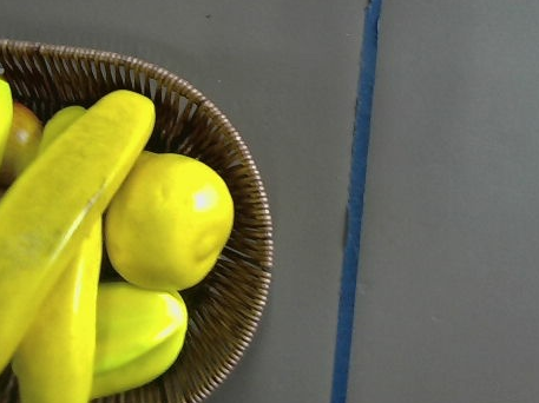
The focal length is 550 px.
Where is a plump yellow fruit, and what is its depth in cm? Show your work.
Location: (169, 218)
Edges: (137, 284), (199, 161)
Size in pixels = sqrt((199 - 137)**2 + (284 - 161)**2) = 138 px
Actual size ~ 7.6 cm
Distance = focal length * actual size / size in pixels = 550 * 7.6 / 138 = 30.3 cm
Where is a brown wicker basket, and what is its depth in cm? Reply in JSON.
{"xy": [51, 77], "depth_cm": 34.8}
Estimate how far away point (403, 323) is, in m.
0.356
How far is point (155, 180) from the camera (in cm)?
30.0
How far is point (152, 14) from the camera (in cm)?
37.2
